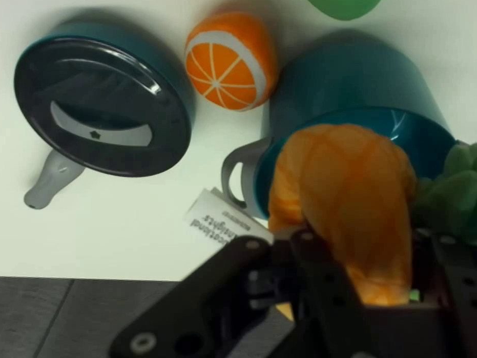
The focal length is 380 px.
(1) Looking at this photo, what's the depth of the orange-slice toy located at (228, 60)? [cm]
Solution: 19.9 cm
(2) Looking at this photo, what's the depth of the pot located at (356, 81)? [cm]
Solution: 18.8 cm
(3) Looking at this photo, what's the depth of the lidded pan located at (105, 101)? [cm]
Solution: 23.1 cm
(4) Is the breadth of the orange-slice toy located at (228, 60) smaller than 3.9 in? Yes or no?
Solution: Yes
